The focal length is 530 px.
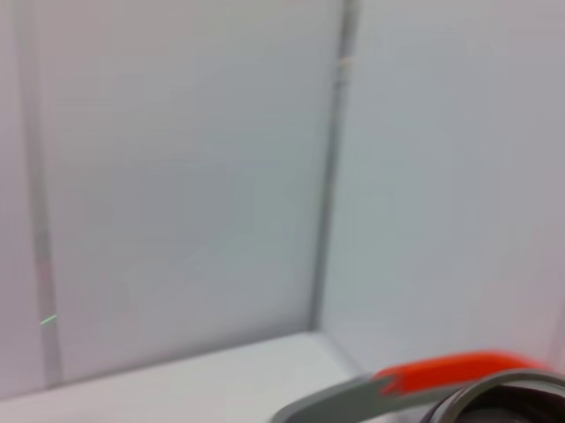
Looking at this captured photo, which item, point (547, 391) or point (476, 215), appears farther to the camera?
point (476, 215)

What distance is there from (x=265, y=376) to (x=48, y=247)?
1.079 feet

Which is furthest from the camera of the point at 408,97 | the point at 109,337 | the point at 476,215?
the point at 109,337

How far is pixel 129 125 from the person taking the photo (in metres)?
0.65

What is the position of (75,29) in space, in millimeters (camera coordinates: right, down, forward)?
(-234, -203, 594)

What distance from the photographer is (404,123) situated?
634 mm

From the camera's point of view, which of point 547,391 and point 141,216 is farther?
point 141,216

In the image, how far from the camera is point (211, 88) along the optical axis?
670 millimetres

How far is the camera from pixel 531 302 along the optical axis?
49.2 cm

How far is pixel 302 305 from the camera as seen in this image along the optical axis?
847mm

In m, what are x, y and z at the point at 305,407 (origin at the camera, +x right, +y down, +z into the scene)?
(0.013, 0.146, 0.405)

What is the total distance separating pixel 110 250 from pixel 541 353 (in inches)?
19.89

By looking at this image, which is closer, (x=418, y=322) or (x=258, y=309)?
(x=418, y=322)

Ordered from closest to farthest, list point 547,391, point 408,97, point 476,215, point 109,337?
point 547,391 < point 476,215 < point 408,97 < point 109,337

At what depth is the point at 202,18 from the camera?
63.9 cm

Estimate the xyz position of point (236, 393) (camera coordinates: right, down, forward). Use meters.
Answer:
(-0.068, 0.236, 0.704)

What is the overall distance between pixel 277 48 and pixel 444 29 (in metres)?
0.21

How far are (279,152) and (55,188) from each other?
28.7 cm

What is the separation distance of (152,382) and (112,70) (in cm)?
40.5

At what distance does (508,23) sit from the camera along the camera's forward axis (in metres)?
0.49

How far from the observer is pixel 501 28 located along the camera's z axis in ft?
1.65

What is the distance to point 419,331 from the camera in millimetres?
634

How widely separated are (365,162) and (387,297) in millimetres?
179
